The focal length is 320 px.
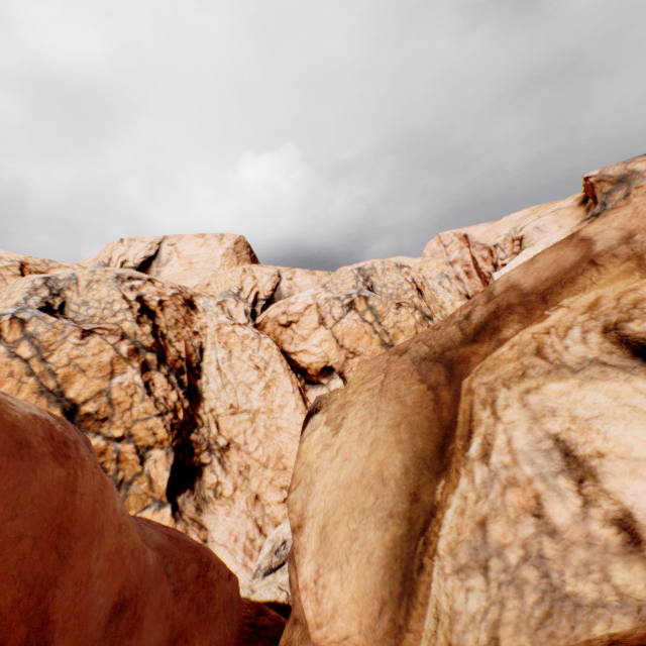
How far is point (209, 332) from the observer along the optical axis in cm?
2939

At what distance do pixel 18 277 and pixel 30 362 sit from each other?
49920 mm

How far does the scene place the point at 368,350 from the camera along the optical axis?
34.1 meters

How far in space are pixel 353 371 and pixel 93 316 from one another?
22686 mm

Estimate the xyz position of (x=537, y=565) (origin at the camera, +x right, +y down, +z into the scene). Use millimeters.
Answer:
(1803, 2040, 2715)

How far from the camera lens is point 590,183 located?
3209 cm

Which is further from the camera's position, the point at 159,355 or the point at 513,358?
the point at 159,355

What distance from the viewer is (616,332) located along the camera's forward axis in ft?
14.9

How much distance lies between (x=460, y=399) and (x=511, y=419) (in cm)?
82

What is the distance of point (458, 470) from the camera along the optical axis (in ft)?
12.5

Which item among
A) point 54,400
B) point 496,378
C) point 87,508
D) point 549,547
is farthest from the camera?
point 54,400

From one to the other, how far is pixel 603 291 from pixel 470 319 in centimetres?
213

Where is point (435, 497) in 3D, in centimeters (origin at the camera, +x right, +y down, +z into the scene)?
(127, 197, 365)

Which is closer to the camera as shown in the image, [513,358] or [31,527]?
[31,527]

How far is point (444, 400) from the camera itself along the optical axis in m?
4.93

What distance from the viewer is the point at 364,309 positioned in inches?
1375

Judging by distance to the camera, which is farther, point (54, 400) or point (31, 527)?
point (54, 400)

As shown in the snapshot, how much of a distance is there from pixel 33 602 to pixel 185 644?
323 centimetres

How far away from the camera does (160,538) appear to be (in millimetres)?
6559

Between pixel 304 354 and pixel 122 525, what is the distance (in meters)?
28.1

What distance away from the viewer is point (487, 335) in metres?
6.20

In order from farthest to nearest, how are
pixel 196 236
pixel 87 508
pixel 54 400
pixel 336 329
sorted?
pixel 196 236
pixel 336 329
pixel 54 400
pixel 87 508

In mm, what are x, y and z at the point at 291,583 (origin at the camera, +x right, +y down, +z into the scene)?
(-729, 5986, 7410)
